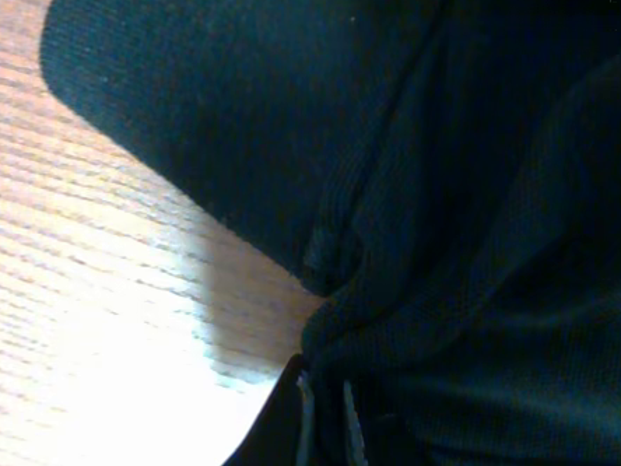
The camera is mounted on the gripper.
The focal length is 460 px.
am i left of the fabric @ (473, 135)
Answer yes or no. yes
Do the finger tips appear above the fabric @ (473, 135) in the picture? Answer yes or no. No.
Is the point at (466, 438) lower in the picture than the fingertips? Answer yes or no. Yes.
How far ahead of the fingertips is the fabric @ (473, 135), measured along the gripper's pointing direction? 1.7 cm along the approach axis.
